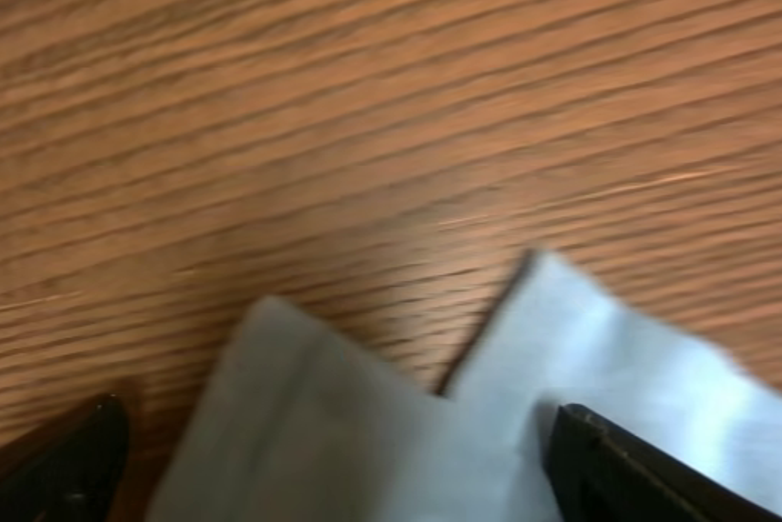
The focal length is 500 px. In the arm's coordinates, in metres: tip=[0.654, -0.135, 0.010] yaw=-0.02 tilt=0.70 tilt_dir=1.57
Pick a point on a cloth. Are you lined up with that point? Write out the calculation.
Cloth: pixel (325, 442)
Where the gripper would land if lowered straight down: (338, 418)
Error right in the image: about -0.003 m
Error up in the image: about -0.005 m
Image right, in the arm's axes = (cos(yaw), sin(yaw)) = (cos(-0.02), sin(-0.02)) = (1.000, -0.020)
Image up, in the arm's axes = (-sin(yaw), cos(yaw)) = (0.020, 1.000)
Move = error right * image right + error up * image up = -0.003 * (1.000, -0.020) + (-0.005) * (0.020, 1.000) = (-0.003, -0.005) m
Target = tip + move = (0.654, -0.135) + (-0.003, -0.005) = (0.651, -0.140) m
Distance to move = sqrt((-0.003)^2 + (-0.005)^2) = 0.006 m
Lined up (within 0.02 m)? 0.006 < 0.02, so yes
